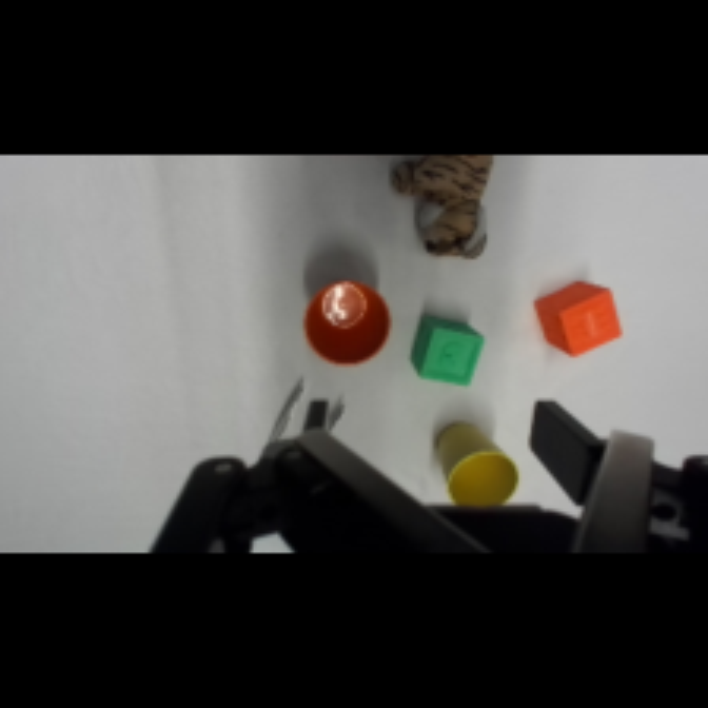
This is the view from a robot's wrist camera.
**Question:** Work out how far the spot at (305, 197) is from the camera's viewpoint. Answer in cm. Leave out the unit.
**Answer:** 38.5

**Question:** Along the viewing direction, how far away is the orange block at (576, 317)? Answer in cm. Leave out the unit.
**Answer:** 39.3

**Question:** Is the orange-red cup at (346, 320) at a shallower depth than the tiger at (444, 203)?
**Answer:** No

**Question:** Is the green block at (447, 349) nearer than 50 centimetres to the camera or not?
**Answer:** Yes

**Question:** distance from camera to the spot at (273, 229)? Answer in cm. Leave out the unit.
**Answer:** 39.3

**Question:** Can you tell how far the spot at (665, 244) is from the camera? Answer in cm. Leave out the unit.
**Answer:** 42.5

